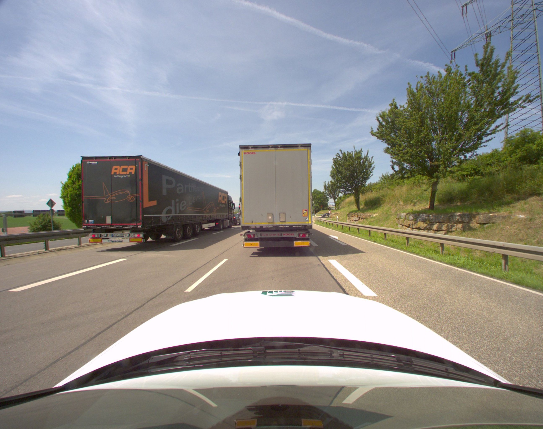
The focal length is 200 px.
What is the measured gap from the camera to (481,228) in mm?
8587

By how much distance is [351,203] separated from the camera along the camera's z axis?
101ft

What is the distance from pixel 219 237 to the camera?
13835mm

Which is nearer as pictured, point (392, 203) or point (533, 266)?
point (533, 266)

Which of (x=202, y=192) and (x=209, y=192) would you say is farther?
(x=209, y=192)

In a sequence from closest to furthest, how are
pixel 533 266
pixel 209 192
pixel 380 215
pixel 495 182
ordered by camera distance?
pixel 533 266 → pixel 495 182 → pixel 209 192 → pixel 380 215

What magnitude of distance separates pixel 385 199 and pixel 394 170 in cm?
1056

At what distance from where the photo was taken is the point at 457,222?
971cm

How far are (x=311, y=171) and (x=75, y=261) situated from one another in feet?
28.3

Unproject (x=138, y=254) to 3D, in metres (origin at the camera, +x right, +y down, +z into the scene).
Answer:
(-5.54, 1.65, 8.24)

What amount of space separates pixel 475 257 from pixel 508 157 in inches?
374

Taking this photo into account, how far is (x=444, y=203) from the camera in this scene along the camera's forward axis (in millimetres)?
13050

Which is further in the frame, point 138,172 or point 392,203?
point 392,203

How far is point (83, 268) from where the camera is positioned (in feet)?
19.1

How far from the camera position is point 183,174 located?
39.6 feet

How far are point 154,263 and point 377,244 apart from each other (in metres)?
9.51

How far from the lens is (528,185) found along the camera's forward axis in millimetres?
8800

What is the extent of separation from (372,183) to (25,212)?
276 feet

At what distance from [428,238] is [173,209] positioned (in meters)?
11.7

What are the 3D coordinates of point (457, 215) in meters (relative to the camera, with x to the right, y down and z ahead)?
(8.58, 0.08, 9.56)

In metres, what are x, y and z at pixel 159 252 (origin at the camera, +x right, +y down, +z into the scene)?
(-4.85, 1.60, 8.47)

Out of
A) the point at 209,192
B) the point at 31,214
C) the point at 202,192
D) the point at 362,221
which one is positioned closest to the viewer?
the point at 202,192

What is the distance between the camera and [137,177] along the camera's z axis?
8.05 metres
